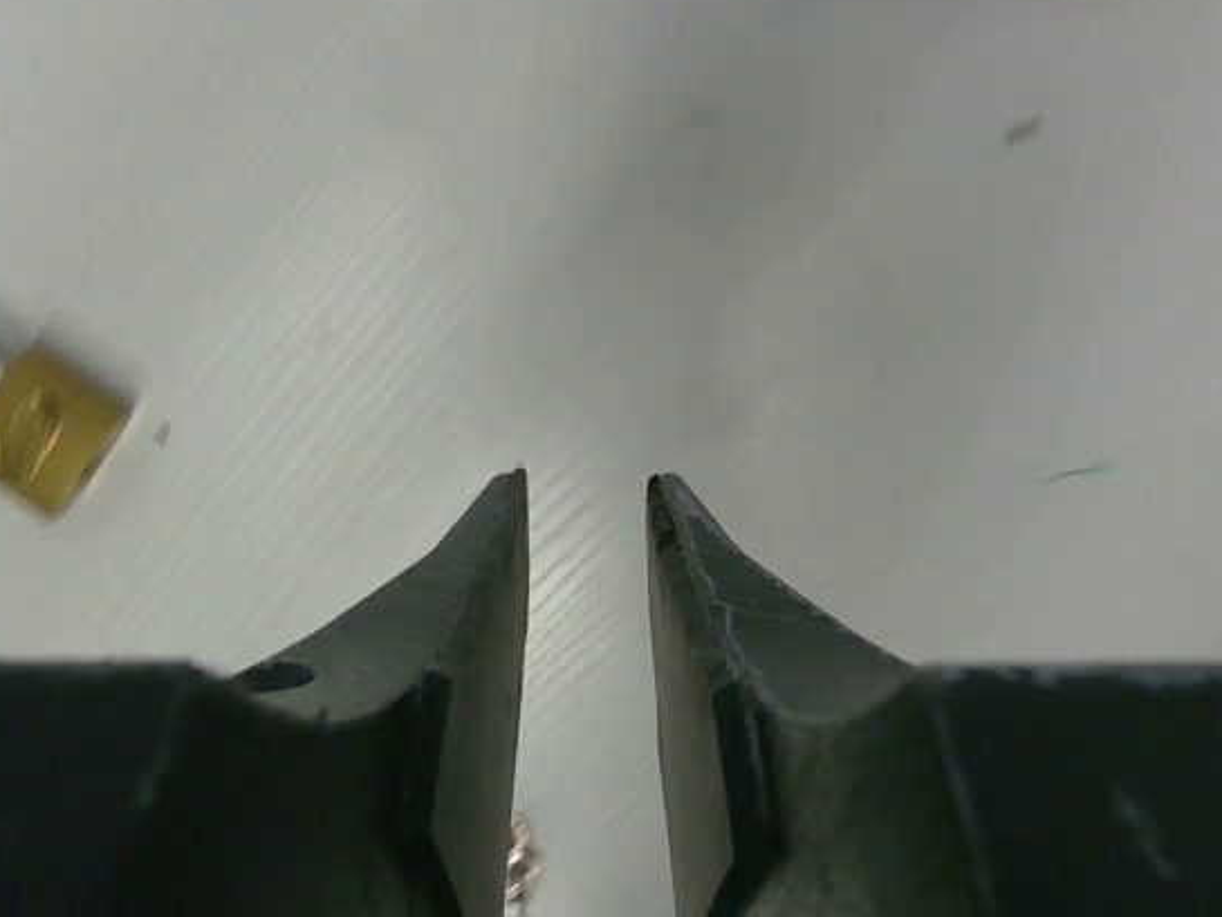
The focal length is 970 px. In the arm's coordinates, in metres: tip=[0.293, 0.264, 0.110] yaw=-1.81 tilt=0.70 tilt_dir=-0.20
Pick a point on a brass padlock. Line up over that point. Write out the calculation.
Brass padlock: pixel (43, 429)
Going straight down, the gripper lands at: (603, 369)
Gap right in the image ≈ -0.147 m
Gap up in the image ≈ -0.016 m
Image right, in the arm's axes = (cos(yaw), sin(yaw)) = (cos(-1.81), sin(-1.81)) = (-0.237, -0.972)
Image up, in the arm's axes = (-sin(yaw), cos(yaw)) = (0.972, -0.237)
Move = gap right × image right + gap up × image up = -0.147 × (-0.237, -0.972) + (-0.016) × (0.972, -0.237) = (0.019, 0.147) m
Goal = tip + move = (0.293, 0.264) + (0.019, 0.147) = (0.312, 0.411) m
Length of the move = √(0.019² + 0.147²) = 0.148 m
Lined up to begin with (within 0.02 m)? 0.148 ≥ 0.02, so no
